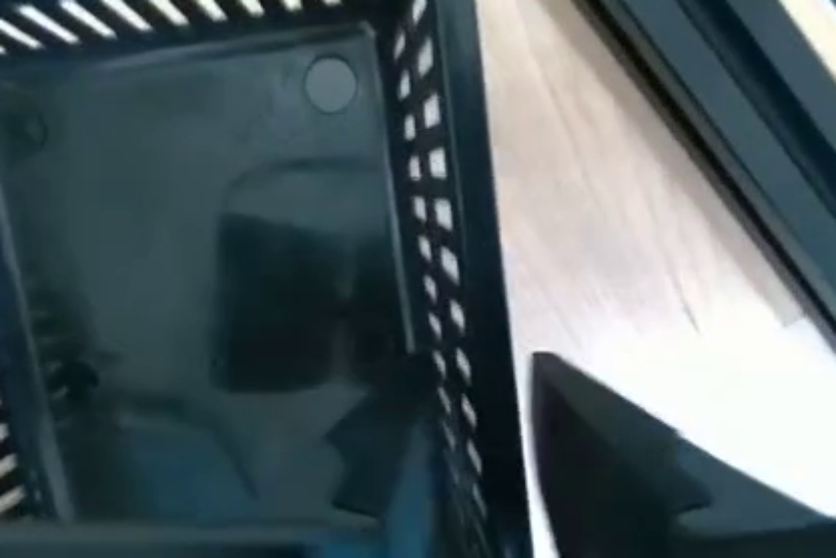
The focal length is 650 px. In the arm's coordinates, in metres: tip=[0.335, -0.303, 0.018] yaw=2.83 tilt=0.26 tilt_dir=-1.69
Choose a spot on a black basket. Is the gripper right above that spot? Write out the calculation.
Black basket: pixel (137, 203)
Where the gripper would land: (484, 390)
Error right in the image ≈ -0.082 m
Error up in the image ≈ 0.032 m
Image right, in the arm's axes = (cos(yaw), sin(yaw)) = (cos(2.83), sin(2.83)) = (-0.952, 0.307)
Image up, in the arm's axes = (-sin(yaw), cos(yaw)) = (-0.307, -0.952)
Move = error right × image right + error up × image up = -0.082 × (-0.952, 0.307) + 0.032 × (-0.307, -0.952) = (0.068, -0.056) m
Goal = tip + move = (0.335, -0.303) + (0.068, -0.056) = (0.403, -0.359) m
Distance to move = √(0.068² + (-0.056)²) = 0.088 m
Lined up (within 0.02 m)? 0.088 ≥ 0.02, so no
